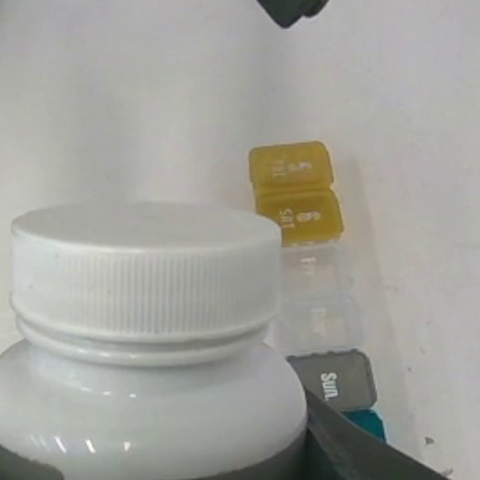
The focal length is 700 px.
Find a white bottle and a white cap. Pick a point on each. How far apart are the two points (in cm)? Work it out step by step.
White bottle: at (139, 424), depth ≈ 9.5 cm
White cap: at (136, 271), depth ≈ 9.1 cm
Offset in the image plane ≈ 2.1 cm
Depth offset = 9.5 − 9.1 = 0.4 cm
Straight-line distance = √(offset in the image plane² + depth offset²) = √(2.1² + 0.4²) = 2.1 cm
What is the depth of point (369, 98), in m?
0.405
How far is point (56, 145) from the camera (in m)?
0.413
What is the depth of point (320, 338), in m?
0.348
